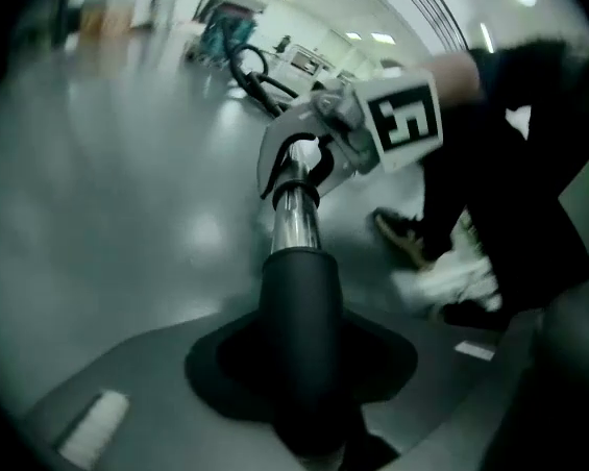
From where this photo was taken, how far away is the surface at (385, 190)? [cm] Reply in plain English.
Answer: Seen from the camera, the surface at (385, 190) lies at a depth of 60.7 centimeters.
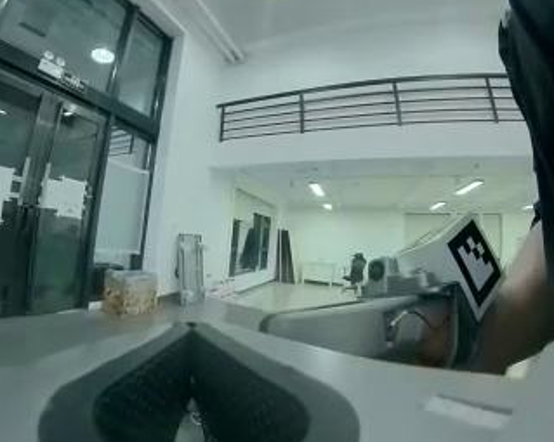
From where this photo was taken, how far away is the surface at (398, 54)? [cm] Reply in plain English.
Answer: Seen from the camera, the surface at (398, 54) lies at a depth of 369.5 centimeters.
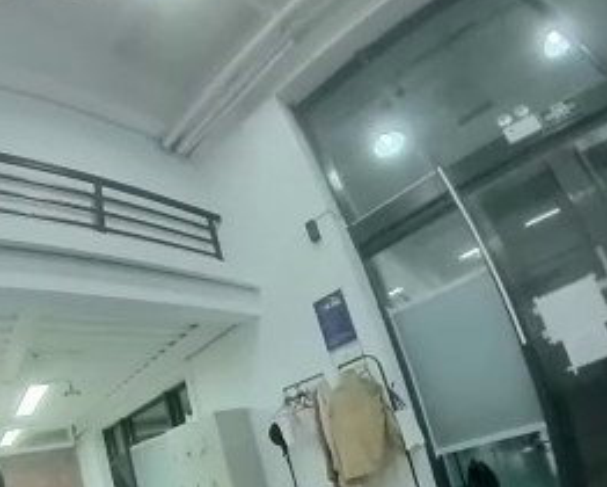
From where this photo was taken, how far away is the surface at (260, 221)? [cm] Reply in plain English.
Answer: Seen from the camera, the surface at (260, 221) lies at a depth of 362.3 centimeters.
